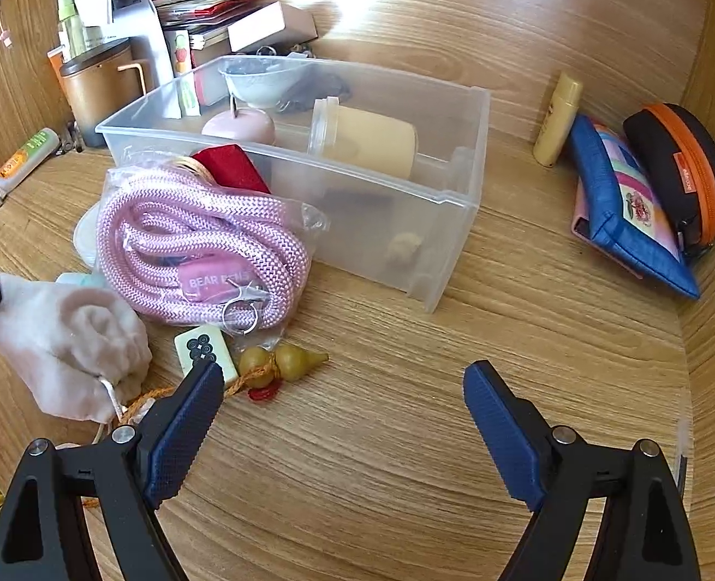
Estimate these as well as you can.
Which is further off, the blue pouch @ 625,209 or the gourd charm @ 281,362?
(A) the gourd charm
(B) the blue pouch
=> B
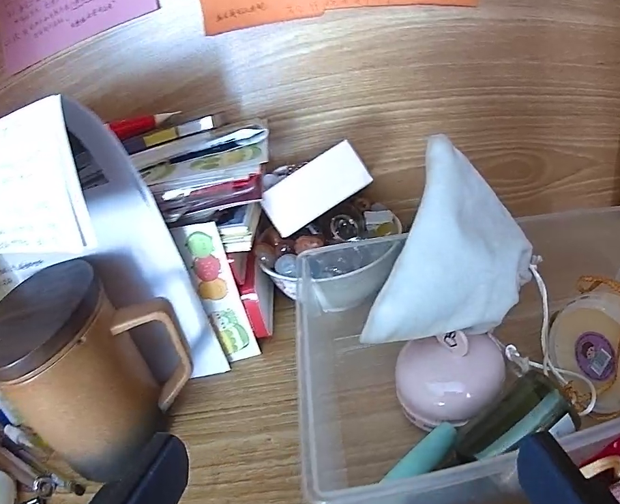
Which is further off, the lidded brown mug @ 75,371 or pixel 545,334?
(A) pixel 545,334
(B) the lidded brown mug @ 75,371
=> A
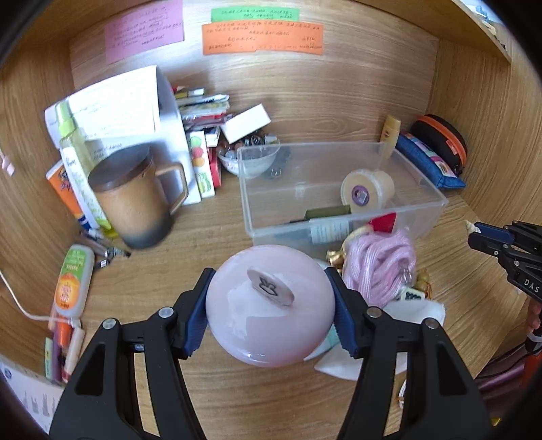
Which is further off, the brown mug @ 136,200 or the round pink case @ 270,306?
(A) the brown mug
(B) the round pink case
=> A
